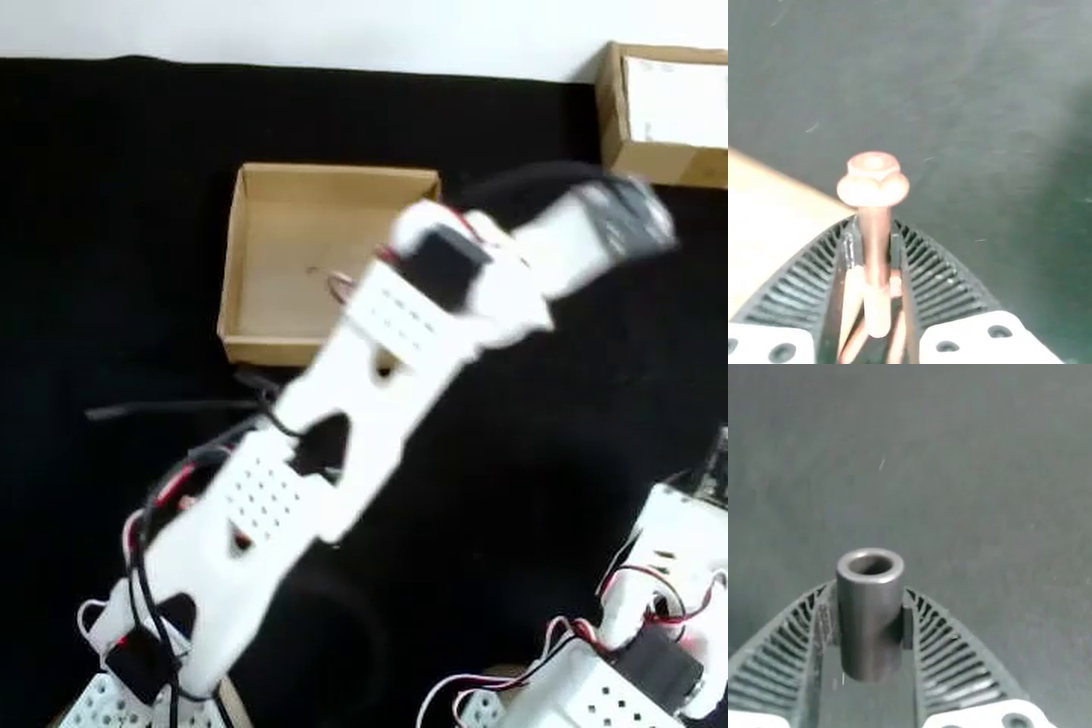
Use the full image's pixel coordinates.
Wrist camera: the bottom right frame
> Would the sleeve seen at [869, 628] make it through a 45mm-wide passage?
yes
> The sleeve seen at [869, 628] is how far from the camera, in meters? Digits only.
0.120
